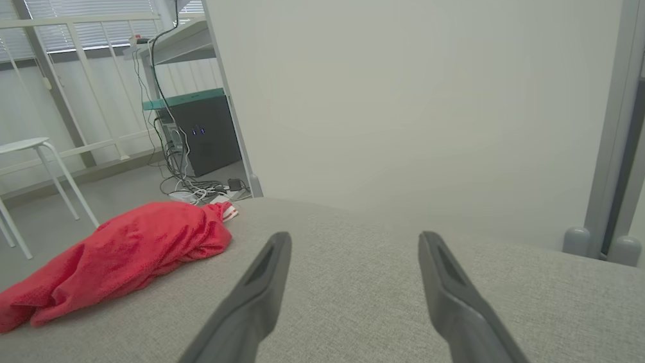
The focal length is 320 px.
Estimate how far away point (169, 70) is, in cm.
216.9
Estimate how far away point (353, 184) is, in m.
0.832
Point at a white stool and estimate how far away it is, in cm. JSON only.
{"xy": [22, 143], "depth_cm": 120.5}
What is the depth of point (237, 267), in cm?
33.0
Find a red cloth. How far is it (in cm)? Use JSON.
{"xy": [165, 235], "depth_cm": 32.8}
